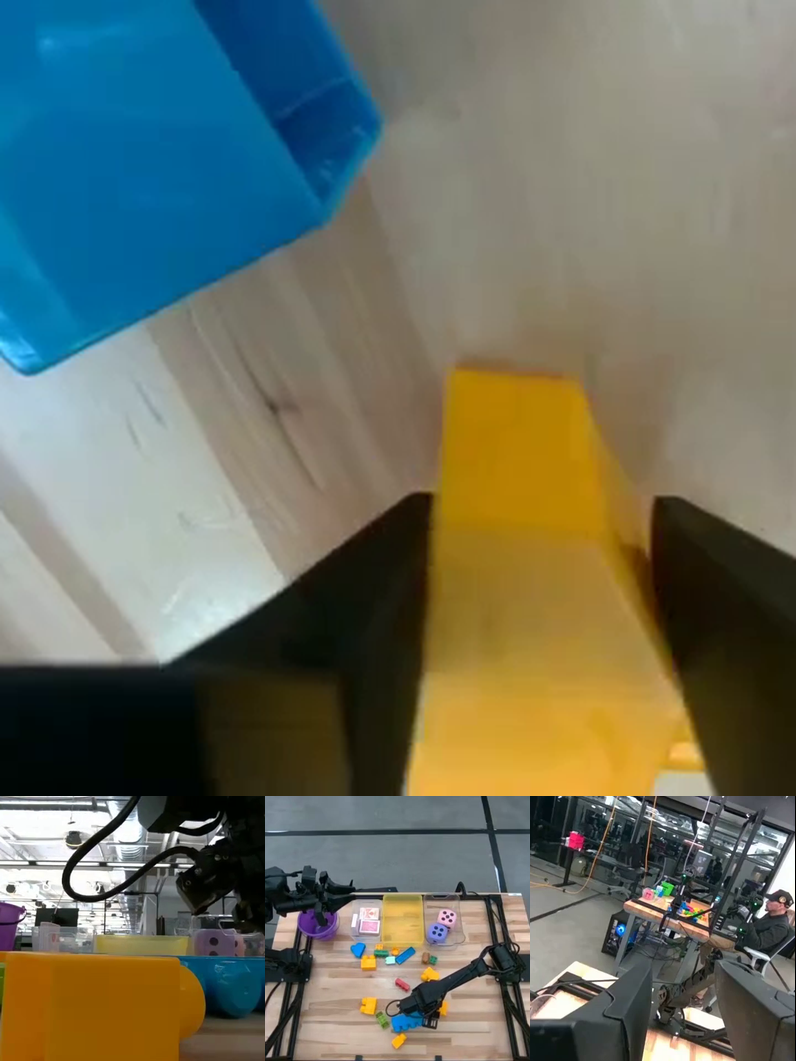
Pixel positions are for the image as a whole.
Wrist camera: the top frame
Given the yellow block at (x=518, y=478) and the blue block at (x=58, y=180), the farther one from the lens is the yellow block.
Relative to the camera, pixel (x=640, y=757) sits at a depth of 90 mm.
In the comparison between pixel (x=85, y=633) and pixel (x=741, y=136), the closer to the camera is pixel (x=741, y=136).
